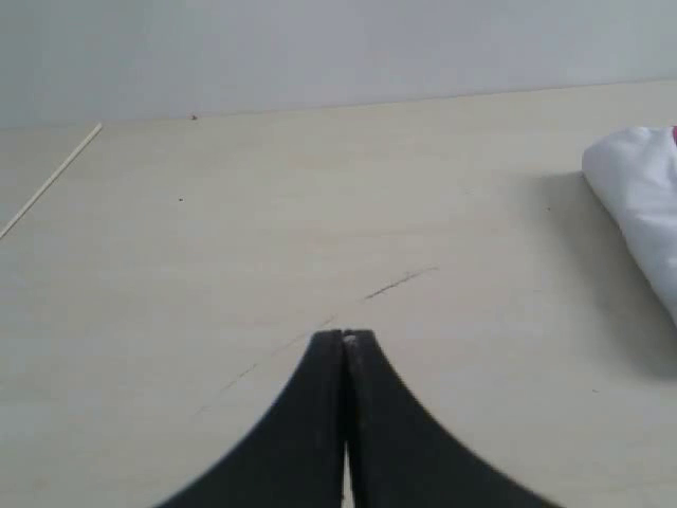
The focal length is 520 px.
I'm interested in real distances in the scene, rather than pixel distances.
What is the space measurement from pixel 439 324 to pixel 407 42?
39.7 cm

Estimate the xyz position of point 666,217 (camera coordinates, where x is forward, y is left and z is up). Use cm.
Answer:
(37.5, -23.5, 1.0)

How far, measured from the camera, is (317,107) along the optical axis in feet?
2.233

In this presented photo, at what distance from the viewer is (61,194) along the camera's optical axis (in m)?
0.560

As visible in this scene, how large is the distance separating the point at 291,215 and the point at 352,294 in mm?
127

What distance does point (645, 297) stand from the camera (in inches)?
13.98

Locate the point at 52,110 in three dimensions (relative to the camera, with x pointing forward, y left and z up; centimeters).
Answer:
(68.8, 37.2, 15.8)

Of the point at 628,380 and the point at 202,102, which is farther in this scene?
the point at 202,102

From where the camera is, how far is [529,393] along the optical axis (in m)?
0.305

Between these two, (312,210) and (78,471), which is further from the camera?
(312,210)

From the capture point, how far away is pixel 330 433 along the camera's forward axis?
76mm

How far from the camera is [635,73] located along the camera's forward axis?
0.646m

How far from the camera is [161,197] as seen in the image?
0.533 meters

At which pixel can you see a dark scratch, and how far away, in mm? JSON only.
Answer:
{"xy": [401, 282], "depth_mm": 393}

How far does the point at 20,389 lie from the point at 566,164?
1.603ft

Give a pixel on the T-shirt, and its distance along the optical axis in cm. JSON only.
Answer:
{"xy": [644, 202], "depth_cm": 40.5}

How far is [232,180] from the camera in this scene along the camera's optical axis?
1.803 feet

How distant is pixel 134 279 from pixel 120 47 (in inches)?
13.65

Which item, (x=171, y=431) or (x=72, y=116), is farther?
(x=72, y=116)
